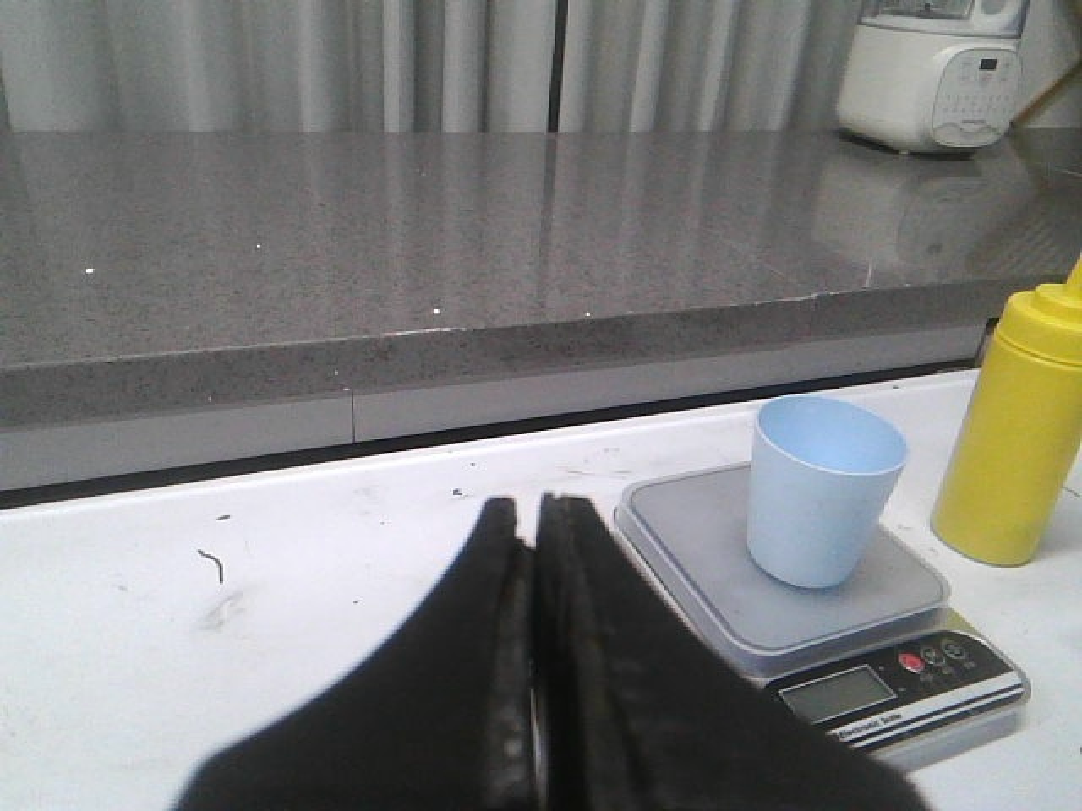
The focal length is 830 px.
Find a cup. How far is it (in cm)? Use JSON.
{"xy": [802, 494], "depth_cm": 40.6}
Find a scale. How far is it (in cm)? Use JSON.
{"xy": [869, 658], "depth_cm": 42.3}
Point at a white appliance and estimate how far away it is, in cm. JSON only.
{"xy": [934, 71], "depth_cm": 113.0}
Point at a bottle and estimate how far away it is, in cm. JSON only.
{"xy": [1016, 448], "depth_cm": 49.3}
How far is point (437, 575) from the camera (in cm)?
49.0
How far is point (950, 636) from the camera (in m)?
0.442
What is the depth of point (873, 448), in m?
0.435
